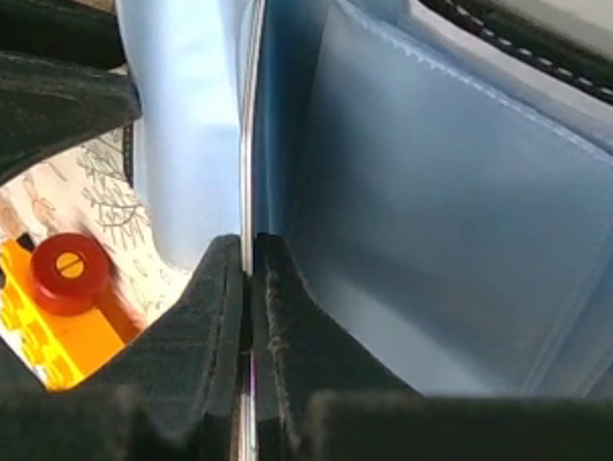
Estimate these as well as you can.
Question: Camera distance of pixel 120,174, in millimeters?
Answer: 242 millimeters, roughly.

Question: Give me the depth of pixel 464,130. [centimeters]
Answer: Maybe 12.5 centimeters.

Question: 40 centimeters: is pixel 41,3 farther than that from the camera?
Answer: No

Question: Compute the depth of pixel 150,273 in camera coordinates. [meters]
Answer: Maybe 0.258 meters.

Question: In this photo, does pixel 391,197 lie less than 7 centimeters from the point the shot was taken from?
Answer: No

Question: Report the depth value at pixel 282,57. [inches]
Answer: Pixel 282,57 sits about 5.9 inches away.

